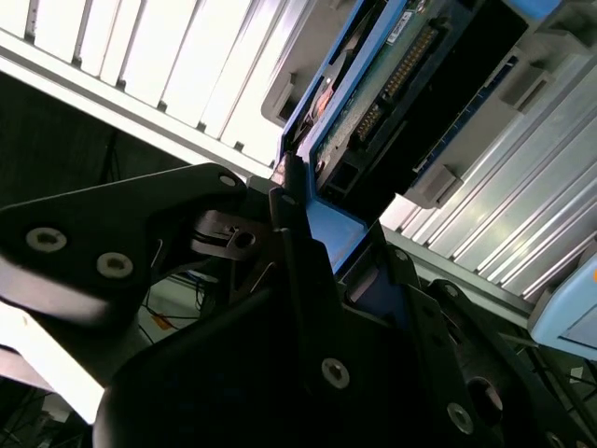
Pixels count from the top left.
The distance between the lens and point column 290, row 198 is 0.119 m.
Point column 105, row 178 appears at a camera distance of 1.179 m.
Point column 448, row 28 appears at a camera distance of 0.108 m.
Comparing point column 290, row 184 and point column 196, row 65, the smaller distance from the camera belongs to point column 290, row 184.
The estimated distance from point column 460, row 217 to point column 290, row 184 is 0.321 m.
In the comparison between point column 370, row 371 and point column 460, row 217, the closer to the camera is point column 370, row 371.
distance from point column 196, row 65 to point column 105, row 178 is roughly 1.002 m
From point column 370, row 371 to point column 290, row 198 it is 0.060 m.
